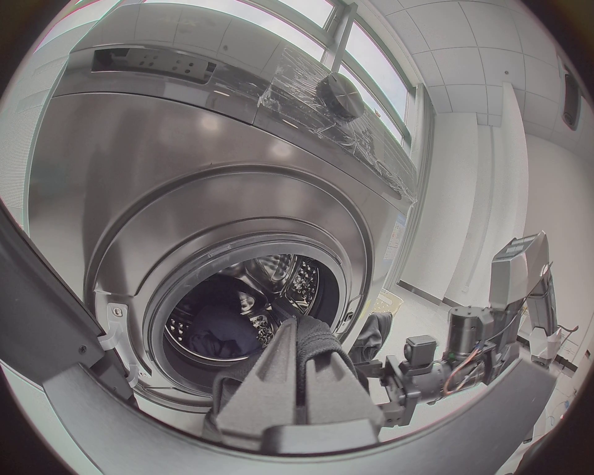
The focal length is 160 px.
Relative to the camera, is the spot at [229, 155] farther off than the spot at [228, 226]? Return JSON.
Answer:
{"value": false}
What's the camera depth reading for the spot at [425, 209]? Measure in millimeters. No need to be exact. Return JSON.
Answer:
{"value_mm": 1747}
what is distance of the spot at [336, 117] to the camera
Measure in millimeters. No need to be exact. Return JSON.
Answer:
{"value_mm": 140}
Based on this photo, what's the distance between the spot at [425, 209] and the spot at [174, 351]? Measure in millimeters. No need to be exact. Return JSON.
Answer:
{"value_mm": 2496}
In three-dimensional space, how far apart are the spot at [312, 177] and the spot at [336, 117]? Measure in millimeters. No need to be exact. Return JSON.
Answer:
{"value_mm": 68}
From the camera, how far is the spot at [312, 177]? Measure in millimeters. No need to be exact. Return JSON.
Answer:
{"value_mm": 160}
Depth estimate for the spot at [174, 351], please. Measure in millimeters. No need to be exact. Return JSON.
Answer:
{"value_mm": 179}
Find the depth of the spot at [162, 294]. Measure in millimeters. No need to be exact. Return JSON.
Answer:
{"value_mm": 114}
